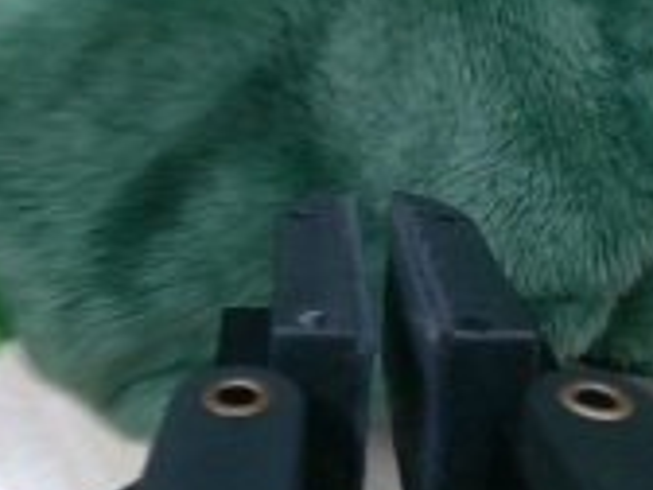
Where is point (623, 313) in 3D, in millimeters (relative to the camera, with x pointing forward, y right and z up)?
(143, 49, -11)

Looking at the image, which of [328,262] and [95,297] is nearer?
[328,262]

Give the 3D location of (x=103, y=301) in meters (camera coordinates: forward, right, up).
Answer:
(0.130, -0.035, -0.009)

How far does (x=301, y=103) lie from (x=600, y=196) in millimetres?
48

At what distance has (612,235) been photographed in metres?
0.13

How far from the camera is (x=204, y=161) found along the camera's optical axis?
133 millimetres

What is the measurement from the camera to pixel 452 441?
0.07 metres

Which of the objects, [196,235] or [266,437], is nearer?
[266,437]

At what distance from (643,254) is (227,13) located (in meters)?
0.07

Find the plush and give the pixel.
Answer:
(394, 25)

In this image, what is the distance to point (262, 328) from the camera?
8.7 cm

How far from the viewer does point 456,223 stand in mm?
94

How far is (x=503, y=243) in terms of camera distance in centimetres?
13.1

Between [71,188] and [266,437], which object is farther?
[71,188]

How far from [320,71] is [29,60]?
4.6cm

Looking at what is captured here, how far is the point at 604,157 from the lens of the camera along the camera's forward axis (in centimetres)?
13.0

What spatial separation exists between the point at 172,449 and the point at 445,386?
0.079ft

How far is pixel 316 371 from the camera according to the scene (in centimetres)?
7.3
